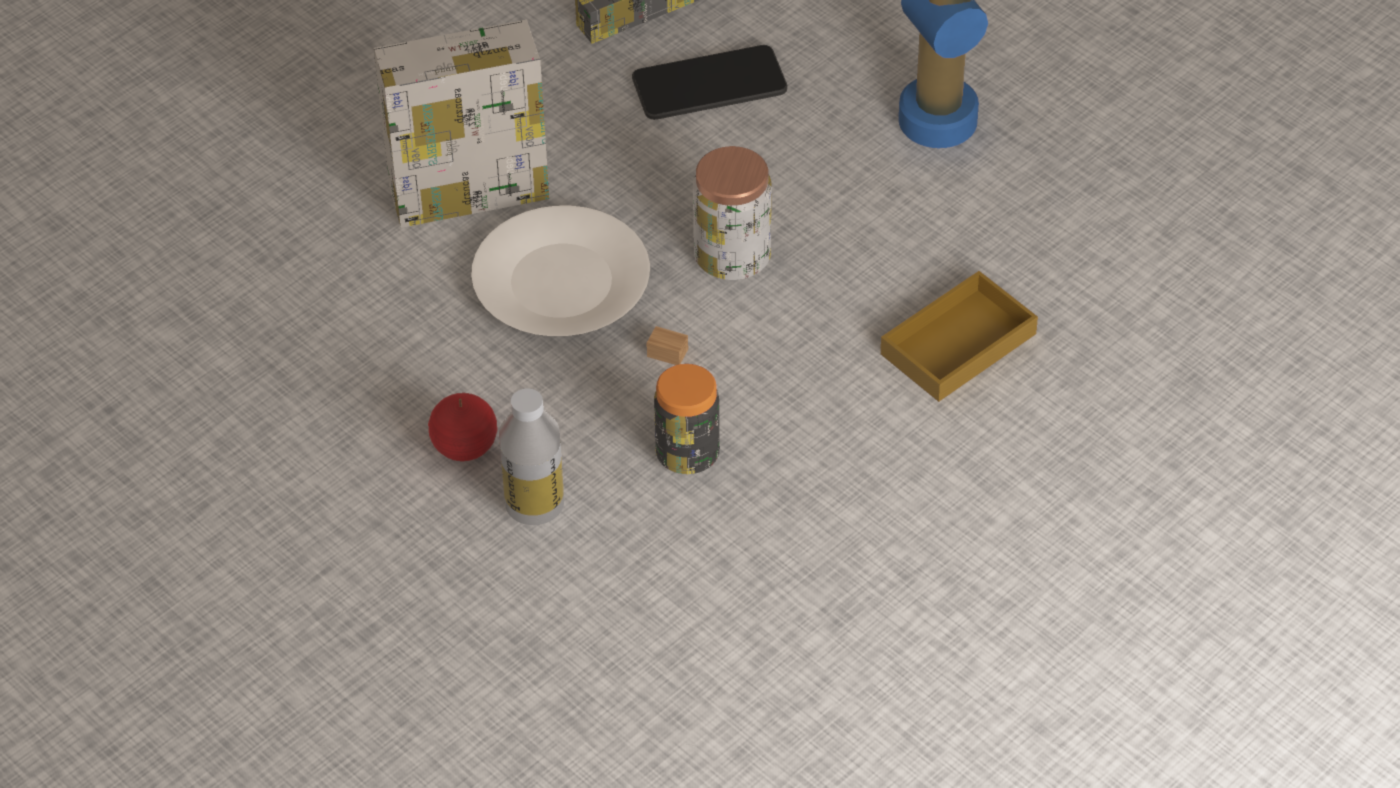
the box at 463,122 depth	3.4 m
depth reading for the jar at 732,213	3.4 m
the plate at 560,270 distance from lens	3.4 m
the spot at 601,616 range from camera	3.2 m
depth reading for the spot at 312,334	3.4 m
